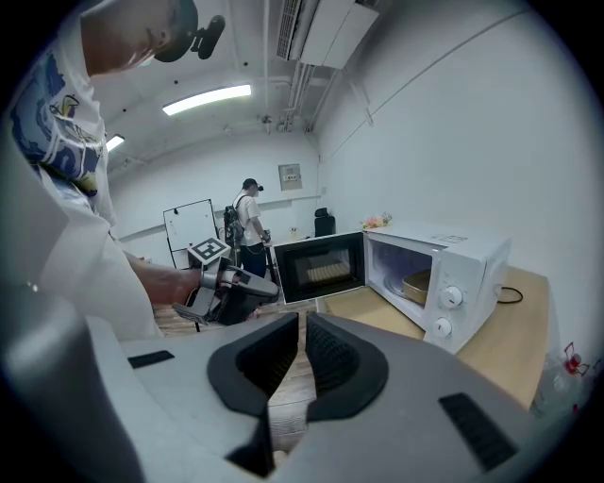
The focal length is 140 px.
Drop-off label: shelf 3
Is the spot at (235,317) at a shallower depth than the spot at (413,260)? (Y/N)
Y

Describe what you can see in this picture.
A wide-angle view over gripper jaws shows an open white microwave on a wooden table, a person on the left with another gripper device, and someone in a cap standing further back in a white room.

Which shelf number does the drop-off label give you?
The drop-off label gives shelf 3.

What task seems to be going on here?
Someone seems to be using hand-held grippers to put something into or take something out of a microwave.

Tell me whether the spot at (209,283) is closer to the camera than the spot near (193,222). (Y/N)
Y

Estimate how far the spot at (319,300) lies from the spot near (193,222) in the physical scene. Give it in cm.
Approximately 286.7 centimetres

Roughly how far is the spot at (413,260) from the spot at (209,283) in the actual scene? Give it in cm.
Approximately 74.4 centimetres

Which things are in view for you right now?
Microwave, wooden table, gripper jaws, two people, backpack, ceiling lights, black cable

